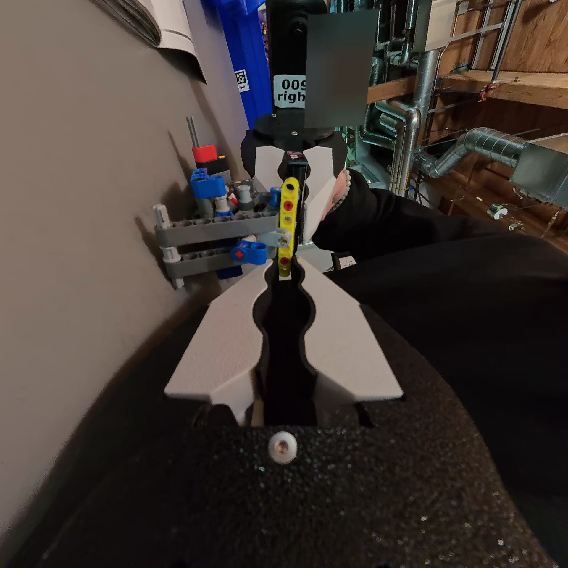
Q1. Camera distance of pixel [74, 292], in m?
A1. 0.066 m

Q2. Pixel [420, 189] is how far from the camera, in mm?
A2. 3982 mm

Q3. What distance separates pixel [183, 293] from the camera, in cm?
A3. 12.4 cm

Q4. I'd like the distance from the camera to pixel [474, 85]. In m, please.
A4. 2.654 m

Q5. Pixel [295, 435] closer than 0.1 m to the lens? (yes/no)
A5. yes

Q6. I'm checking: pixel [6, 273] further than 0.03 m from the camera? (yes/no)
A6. yes

